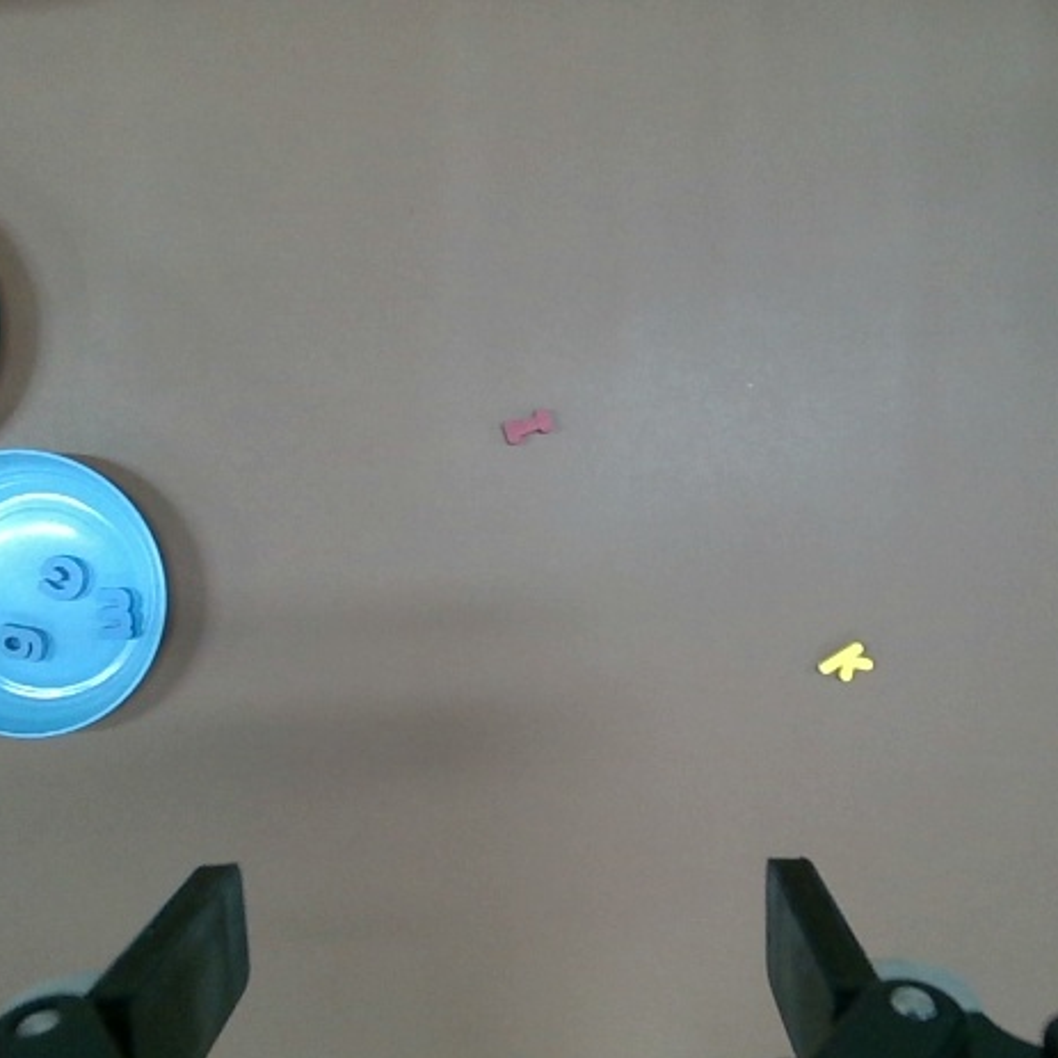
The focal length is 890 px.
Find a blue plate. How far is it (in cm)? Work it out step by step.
Pixel: (21, 583)
Edge pixels: (22, 451), (22, 736)
Apparent size = 736 - 451 = 285 px
Real size ≈ 19.6 cm
Depth = focal length * real size / apparent size = 890 * 19.6 / 285 = 61.2 cm
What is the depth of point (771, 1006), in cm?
64.1
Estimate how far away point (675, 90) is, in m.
0.590
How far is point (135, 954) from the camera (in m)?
0.119
